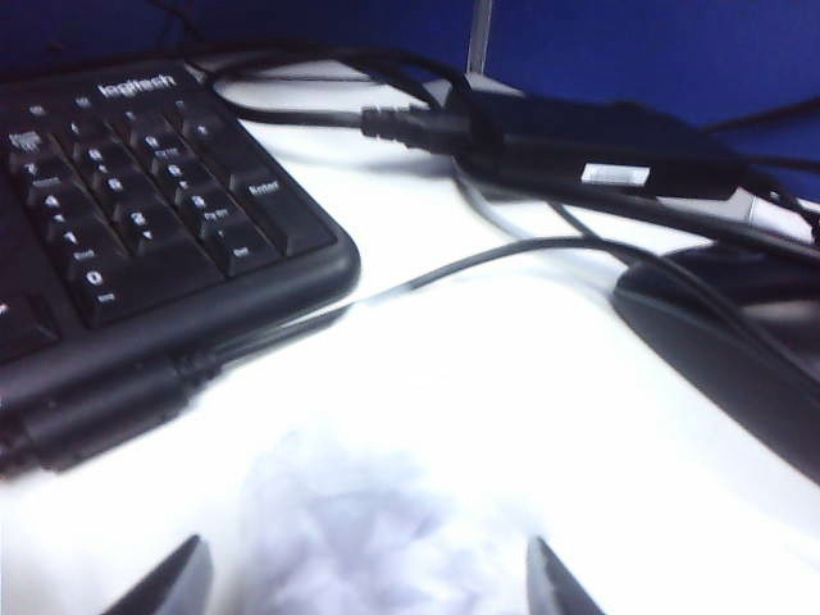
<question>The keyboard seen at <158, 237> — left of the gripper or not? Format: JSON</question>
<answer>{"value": true}</answer>
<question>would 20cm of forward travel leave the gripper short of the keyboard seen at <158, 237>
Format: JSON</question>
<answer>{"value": false}</answer>
